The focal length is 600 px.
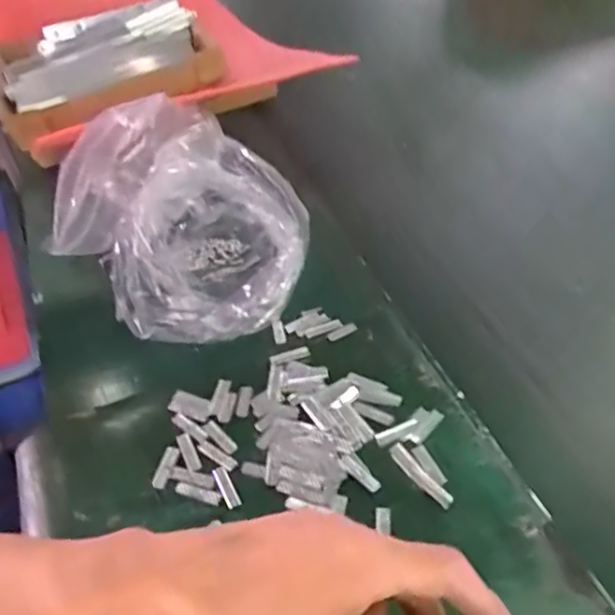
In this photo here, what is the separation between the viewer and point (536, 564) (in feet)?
1.135

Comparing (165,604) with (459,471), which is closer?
(165,604)

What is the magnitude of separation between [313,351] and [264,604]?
0.287 metres

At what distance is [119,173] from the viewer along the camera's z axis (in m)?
0.575

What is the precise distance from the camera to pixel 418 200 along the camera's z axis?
74.3cm

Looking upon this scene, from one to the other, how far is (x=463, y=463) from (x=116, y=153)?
0.387 metres

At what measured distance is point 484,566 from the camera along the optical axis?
34.7 cm

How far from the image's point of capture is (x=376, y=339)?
1.589ft

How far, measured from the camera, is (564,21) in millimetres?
1144

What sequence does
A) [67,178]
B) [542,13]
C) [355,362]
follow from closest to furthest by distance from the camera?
1. [355,362]
2. [67,178]
3. [542,13]

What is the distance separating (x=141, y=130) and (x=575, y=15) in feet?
3.234

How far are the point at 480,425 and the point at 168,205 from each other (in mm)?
322

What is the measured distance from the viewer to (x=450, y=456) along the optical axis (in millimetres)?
401

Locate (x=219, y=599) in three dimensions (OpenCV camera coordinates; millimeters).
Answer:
(-30, 101, 208)

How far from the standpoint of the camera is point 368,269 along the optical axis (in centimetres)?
74.6

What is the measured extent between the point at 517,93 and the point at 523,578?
664mm

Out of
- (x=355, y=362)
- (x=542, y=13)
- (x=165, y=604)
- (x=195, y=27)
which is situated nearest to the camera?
(x=165, y=604)

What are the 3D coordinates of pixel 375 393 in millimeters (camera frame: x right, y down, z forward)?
(49, 62, 433)

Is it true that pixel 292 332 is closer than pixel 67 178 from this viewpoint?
Yes

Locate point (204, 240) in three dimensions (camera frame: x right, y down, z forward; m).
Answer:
(-0.094, -0.061, 0.546)

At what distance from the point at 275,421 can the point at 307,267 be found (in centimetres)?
28.6

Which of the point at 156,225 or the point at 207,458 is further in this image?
the point at 156,225

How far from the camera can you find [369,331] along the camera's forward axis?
48.4cm
